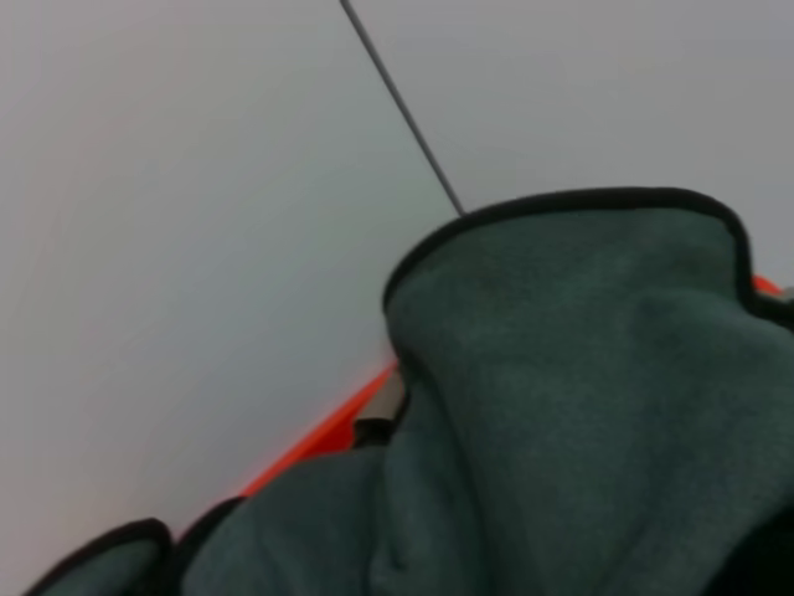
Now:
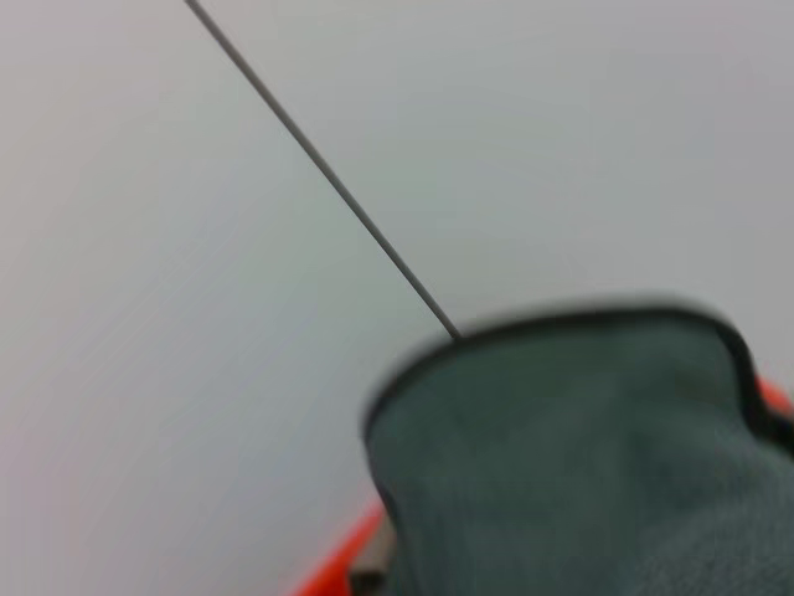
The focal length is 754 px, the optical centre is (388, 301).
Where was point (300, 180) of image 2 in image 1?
[340, 39]
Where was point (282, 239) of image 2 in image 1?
[318, 94]
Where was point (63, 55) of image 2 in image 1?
out of view
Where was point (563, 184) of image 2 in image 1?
[583, 75]
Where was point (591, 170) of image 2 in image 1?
[609, 65]
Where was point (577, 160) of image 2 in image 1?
[598, 53]
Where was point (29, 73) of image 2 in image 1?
out of view
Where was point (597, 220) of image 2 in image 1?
[609, 114]
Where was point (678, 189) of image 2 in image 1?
[684, 93]
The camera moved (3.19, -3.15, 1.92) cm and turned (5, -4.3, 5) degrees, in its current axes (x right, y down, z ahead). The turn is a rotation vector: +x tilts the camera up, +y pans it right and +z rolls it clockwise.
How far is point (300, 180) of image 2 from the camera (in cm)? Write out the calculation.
Same point in image 1: (340, 39)
Lens distortion: small
With the camera's turn undone = (340, 39) rotated by (-5, 4.3, -5) degrees = (378, 114)
Disparity in x = 378 - 300 = 78 px
Pixels from centre = 378 - 388 = -10 px
Depth = (focal length × move right - pixels from centre × move ahead) / disparity = (754 × 3.19 - (-10) × 1.92) / 78 = (2405.26 - (-19.2)) / 78 = 2424.46 / 78 = 31.1 cm
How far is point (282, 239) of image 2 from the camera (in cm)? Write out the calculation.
Same point in image 1: (318, 94)
Lens distortion: small
With the camera's turn undone = (318, 94) rotated by (-5, 4.3, -5) degrees = (361, 168)
Disparity in x = 361 - 282 = 79 px
Pixels from centre = 361 - 388 = -27 px
Depth = (focal length × move right - pixels from centre × move ahead) / disparity = (754 × 3.19 - (-27) × 1.92) / 79 = (2405.26 - (-51.84)) / 79 = 2457.1 / 79 = 31.1 cm
